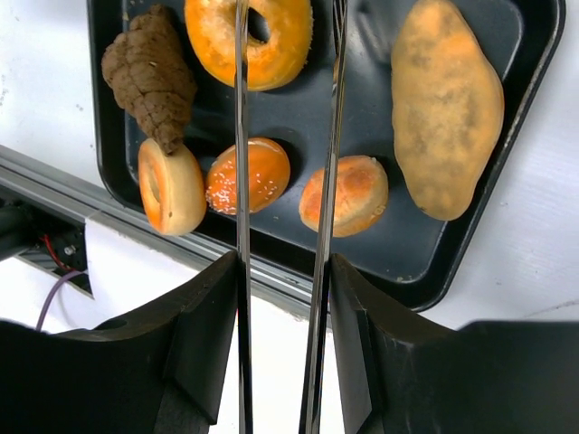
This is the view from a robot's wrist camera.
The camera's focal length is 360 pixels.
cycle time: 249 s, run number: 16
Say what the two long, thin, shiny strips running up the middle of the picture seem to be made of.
Metal
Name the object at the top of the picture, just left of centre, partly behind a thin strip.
A ring-shaped bagel
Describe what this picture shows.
A gripper with black jaws and two long shiny strips is held over a black tray of assorted bread-like items on a white surface.
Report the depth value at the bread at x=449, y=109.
20.1 cm.
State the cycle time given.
249 s
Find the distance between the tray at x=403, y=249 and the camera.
28.1 cm.
